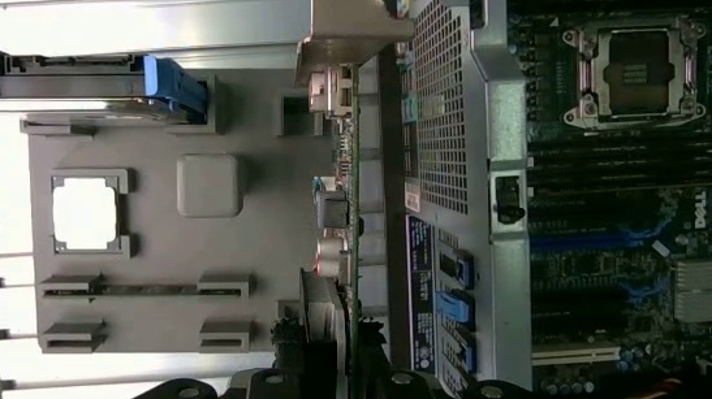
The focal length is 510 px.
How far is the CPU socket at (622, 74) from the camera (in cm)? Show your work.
True span: about 8.4 cm
Endpoints: (579, 75), (696, 73)
Span in the image = sqrt((696 - 579)^2 + (75 - 73)^2) = 117 px
Depth = focal length * true span / span in the image = 510 * 8.4 / 117 = 36.6 cm
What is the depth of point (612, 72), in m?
0.354
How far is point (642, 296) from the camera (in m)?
0.370
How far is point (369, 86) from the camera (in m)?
0.371
